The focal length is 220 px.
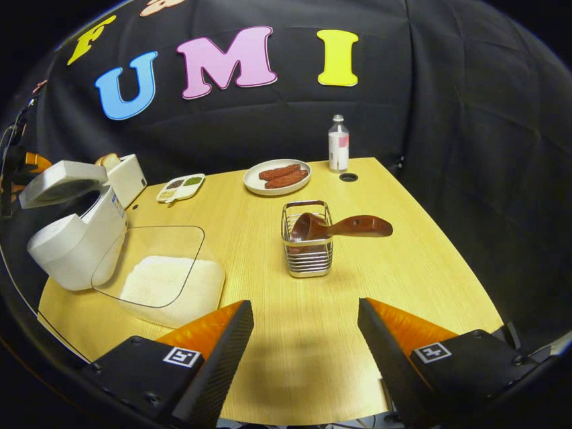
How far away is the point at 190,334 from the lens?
92 mm

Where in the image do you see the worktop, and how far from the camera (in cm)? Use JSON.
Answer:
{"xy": [302, 339], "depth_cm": 23.7}

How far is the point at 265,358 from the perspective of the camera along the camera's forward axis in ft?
0.71

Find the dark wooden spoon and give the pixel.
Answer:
(342, 226)

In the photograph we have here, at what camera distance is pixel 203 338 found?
0.296ft

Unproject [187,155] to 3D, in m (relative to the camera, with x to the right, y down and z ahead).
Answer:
(-0.393, -0.258, 0.754)

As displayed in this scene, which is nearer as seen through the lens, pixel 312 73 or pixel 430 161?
pixel 312 73

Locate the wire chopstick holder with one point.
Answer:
(308, 252)

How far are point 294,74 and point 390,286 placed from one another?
2.617ft

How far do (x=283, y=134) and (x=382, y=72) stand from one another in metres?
0.54

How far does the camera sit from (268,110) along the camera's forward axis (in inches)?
27.47

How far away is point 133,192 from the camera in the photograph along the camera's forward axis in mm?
654

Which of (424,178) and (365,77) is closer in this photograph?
(365,77)

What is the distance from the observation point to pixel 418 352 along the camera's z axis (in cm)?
5.8

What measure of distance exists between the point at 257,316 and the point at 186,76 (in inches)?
33.52

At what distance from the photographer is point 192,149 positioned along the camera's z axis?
2.437 ft

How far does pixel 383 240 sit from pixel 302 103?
633 mm

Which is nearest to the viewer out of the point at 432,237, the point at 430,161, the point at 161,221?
the point at 432,237

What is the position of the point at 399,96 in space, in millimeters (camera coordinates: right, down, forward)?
(491, -592, 710)

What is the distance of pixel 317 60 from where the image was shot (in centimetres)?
59.8
